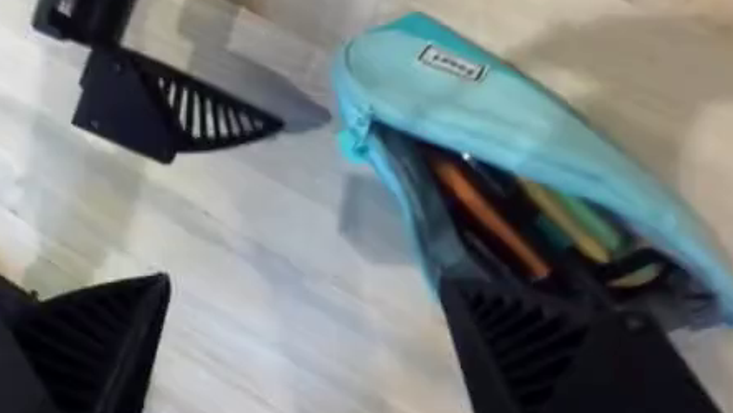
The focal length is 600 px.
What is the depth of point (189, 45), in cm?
40.7
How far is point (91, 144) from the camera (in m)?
0.46
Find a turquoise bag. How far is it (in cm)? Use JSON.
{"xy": [426, 88], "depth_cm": 28.8}
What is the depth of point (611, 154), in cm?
26.6
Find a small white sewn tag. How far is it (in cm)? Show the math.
Location: (441, 60)
Endpoints: (423, 52), (482, 76)
Apparent size = sqrt((482 - 423)**2 + (76 - 52)**2) = 64 px
Actual size ~ 3.3 cm
Depth = focal length * actual size / apparent size = 600 * 3.3 / 64 = 30.9 cm
